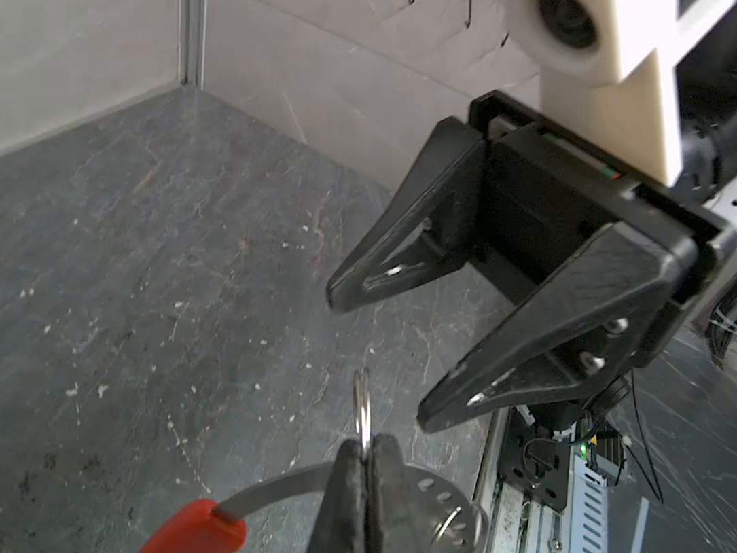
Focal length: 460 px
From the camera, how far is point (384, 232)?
15.5 cm from the camera.

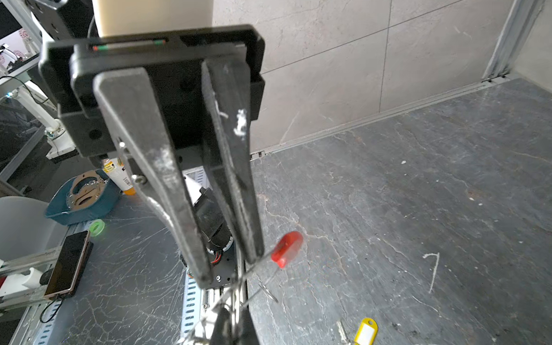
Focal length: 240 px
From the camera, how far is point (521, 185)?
50.3 cm from the camera.

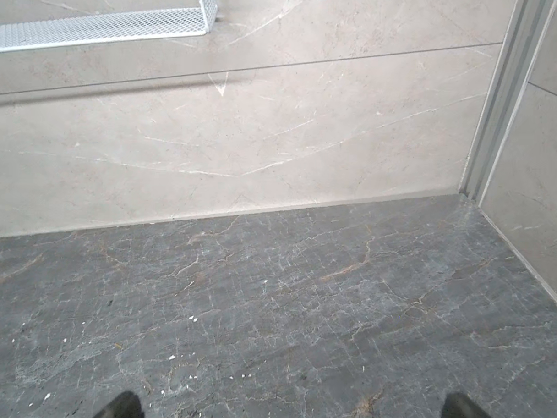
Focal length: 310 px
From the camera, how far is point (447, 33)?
45.6 cm from the camera.

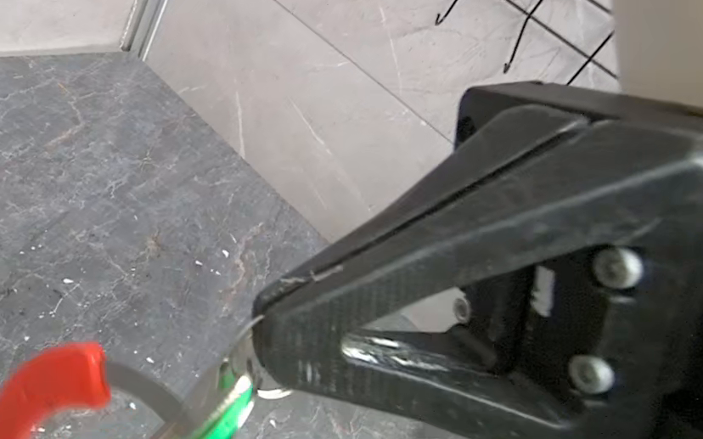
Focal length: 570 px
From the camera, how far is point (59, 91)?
68.3 cm from the camera.

